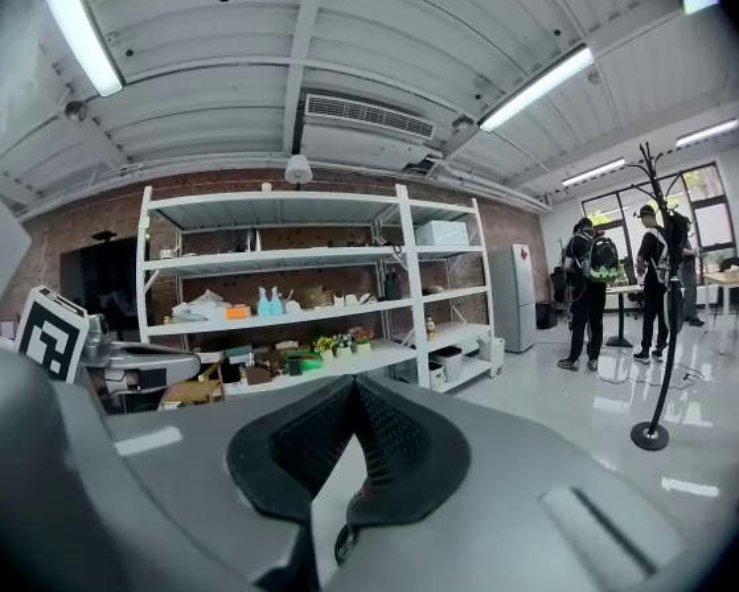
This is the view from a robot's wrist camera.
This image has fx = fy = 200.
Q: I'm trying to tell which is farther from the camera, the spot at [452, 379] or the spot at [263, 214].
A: the spot at [452, 379]
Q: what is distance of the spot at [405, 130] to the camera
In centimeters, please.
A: 149 cm
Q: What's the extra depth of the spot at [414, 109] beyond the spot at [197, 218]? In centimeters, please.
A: 29 cm
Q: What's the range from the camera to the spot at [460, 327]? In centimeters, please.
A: 213 cm
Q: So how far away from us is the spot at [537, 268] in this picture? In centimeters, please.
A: 372 cm
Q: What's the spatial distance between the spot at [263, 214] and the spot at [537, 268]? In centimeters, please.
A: 514 cm
